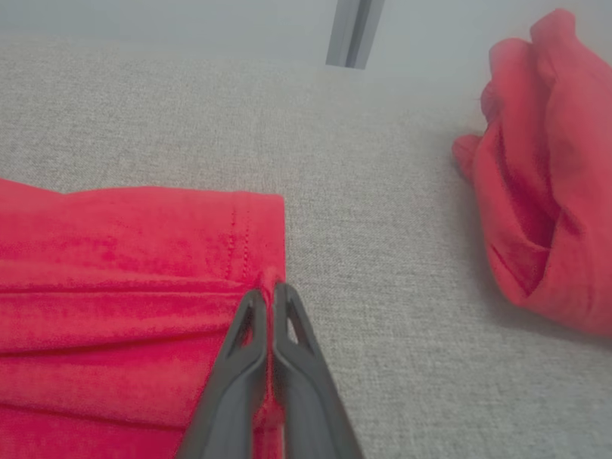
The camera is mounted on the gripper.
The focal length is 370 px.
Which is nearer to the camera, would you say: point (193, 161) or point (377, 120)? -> point (193, 161)
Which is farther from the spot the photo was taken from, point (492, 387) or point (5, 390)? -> point (492, 387)
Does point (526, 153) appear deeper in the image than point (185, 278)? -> yes
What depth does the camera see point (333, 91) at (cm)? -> ~25.5 centimeters
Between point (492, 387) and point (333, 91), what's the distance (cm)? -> ~19.9 centimeters
